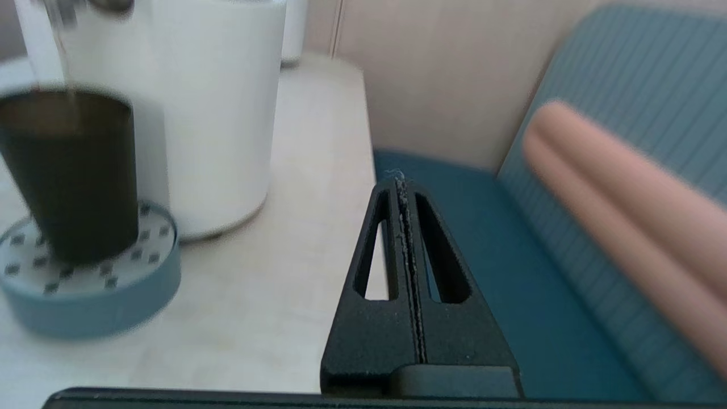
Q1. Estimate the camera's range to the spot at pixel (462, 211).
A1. The camera is 111.0 cm from the spot at pixel (462, 211).

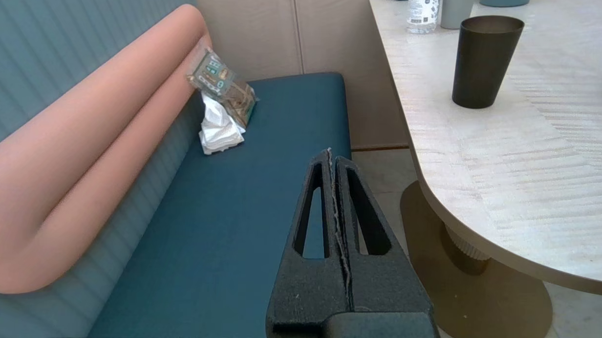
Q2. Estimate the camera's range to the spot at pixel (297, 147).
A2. The camera is 96.2 cm from the spot at pixel (297, 147).

